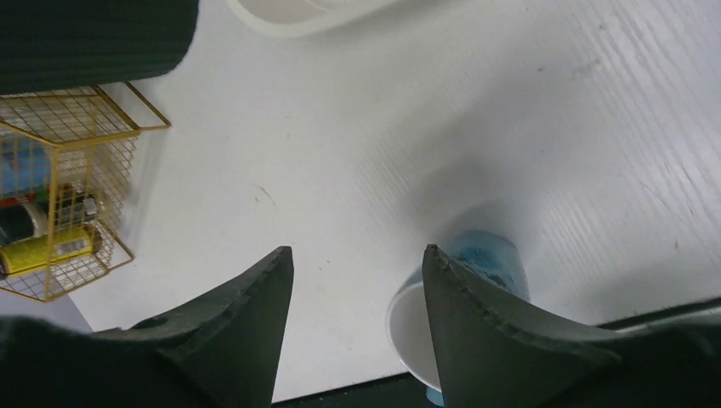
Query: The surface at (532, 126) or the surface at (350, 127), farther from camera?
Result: The surface at (350, 127).
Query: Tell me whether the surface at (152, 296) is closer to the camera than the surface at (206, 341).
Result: No.
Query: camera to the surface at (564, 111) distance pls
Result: ~9.3in.
